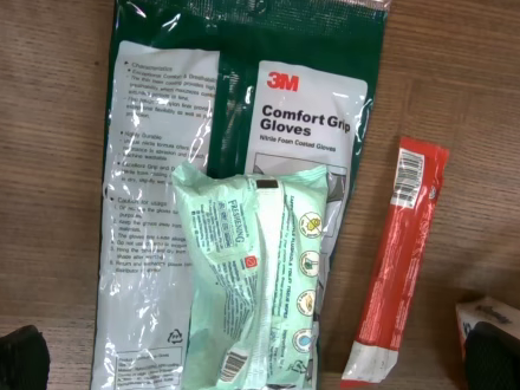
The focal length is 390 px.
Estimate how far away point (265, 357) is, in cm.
18.8
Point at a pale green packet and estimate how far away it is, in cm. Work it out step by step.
Location: (249, 214)
Edge pixels: (249, 175), (249, 388)
Span in pixels = 388 − 175 = 213 px
Physical span ≈ 10.8 cm
Distance from the camera = focal length × physical span ÷ span in pixels = 390 × 10.8 ÷ 213 = 19.8 cm
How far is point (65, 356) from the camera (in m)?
0.083
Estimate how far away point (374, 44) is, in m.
0.208
